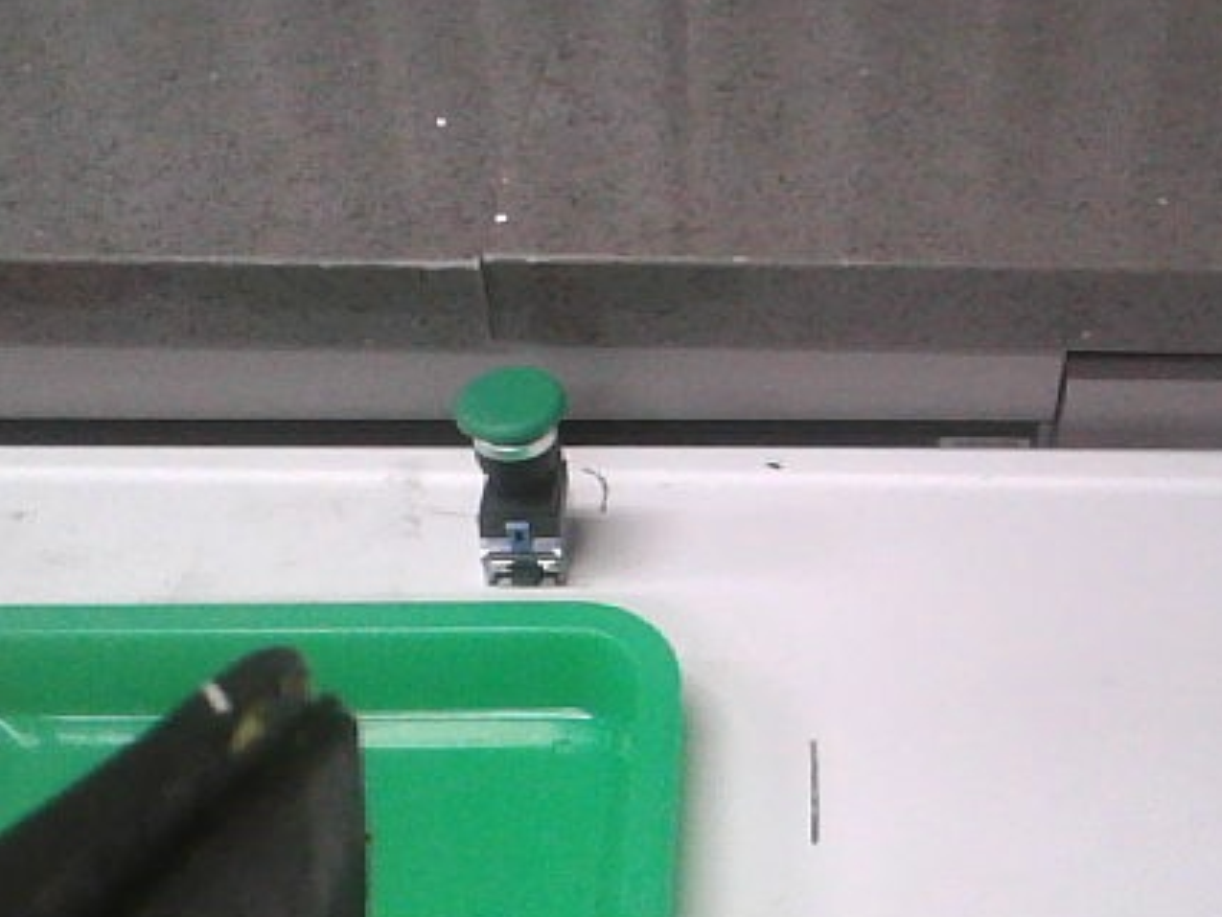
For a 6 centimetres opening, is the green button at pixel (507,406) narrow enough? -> Yep.
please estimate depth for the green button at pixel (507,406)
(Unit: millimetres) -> The green button at pixel (507,406) sits about 489 millimetres away.
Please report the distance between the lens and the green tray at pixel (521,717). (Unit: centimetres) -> 47.1 centimetres or so.
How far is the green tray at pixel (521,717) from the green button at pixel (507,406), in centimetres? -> Roughly 10.4 centimetres.
